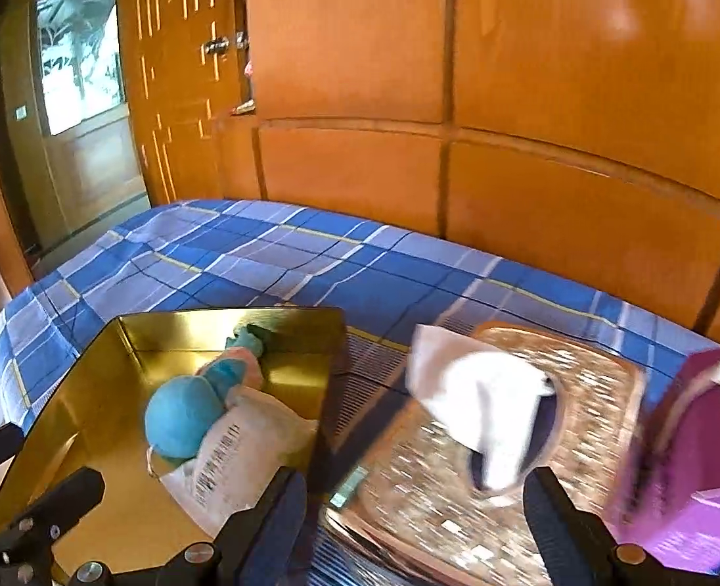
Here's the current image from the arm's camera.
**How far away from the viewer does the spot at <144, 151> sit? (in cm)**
172 cm.

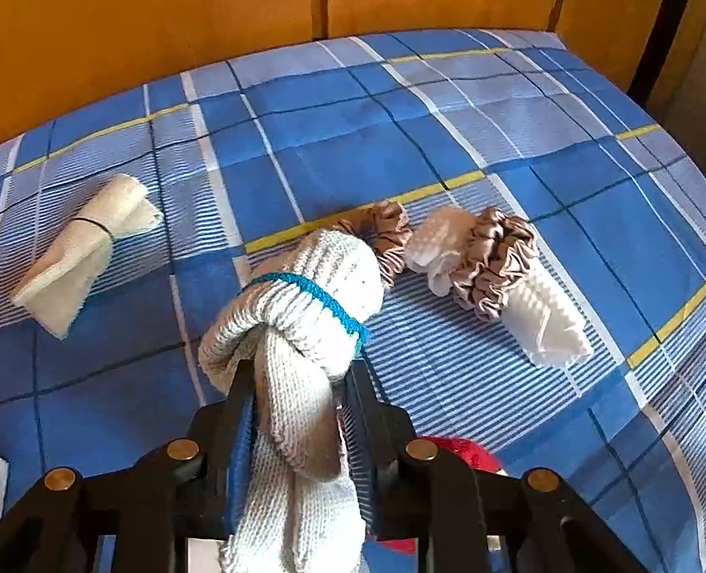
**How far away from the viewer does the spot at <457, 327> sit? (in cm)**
21 cm.

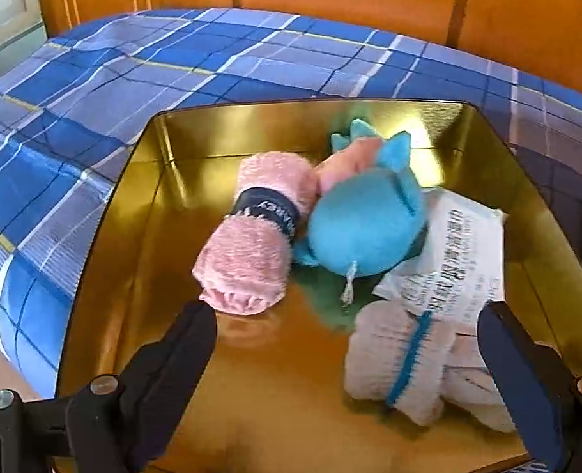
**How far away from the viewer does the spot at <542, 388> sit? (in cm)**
7 cm.

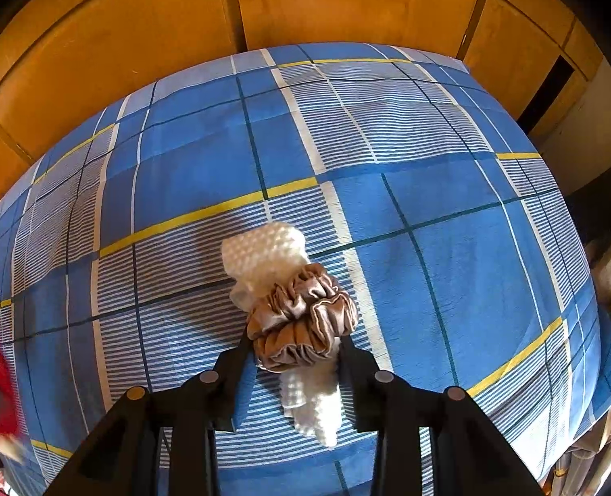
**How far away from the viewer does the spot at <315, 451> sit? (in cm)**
10 cm.

